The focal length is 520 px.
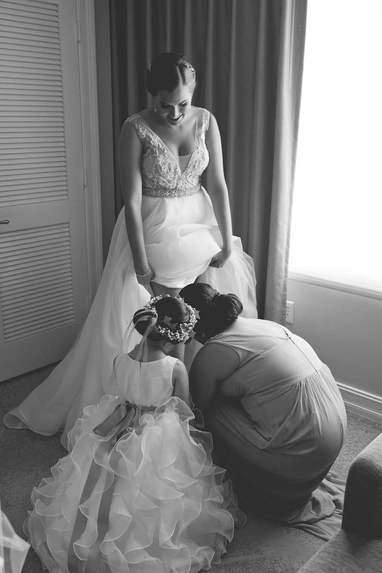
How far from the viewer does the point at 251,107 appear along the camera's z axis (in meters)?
2.66

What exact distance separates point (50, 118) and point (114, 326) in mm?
1365

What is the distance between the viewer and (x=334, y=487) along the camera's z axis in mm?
2079

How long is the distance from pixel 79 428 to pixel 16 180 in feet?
5.08

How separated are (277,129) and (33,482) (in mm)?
1963

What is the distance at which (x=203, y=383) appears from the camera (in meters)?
1.90

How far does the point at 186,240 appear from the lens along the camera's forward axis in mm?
2289

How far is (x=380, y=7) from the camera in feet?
7.38

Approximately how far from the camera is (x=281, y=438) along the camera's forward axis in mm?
1792

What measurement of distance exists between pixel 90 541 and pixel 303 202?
6.20 feet

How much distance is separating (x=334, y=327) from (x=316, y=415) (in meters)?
1.01

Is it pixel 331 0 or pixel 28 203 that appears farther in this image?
pixel 28 203

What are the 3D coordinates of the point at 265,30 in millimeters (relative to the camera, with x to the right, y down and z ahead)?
(360, -1231, 2486)

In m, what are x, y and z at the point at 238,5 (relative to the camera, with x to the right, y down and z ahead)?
(0.24, -1.39, 2.56)

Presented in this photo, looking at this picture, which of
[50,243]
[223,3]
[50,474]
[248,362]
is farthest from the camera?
[50,243]

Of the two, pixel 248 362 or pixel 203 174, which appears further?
pixel 203 174

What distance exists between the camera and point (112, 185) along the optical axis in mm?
3393

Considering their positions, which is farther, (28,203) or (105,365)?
(28,203)

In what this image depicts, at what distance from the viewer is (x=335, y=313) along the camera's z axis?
8.78 feet

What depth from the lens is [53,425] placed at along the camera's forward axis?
2511 millimetres

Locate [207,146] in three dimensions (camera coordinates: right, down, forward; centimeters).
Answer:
(8, -65, 238)

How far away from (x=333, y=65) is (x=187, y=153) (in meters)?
0.84

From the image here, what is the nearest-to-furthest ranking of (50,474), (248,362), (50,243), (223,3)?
(248,362) < (50,474) < (223,3) < (50,243)
